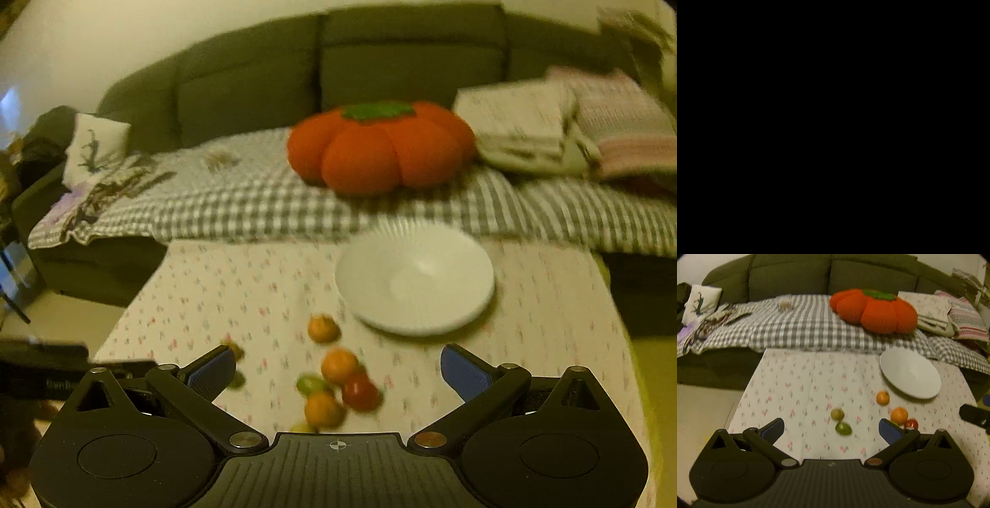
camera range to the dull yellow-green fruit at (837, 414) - 0.311 meters
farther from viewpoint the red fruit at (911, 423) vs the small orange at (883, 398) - The small orange
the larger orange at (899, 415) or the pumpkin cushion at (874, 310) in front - The larger orange
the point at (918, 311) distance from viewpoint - 0.568 meters
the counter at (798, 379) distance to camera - 0.396 meters
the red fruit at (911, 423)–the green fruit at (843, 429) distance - 0.157 meters
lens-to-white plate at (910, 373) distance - 0.427 meters
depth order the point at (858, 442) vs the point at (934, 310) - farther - The point at (934, 310)
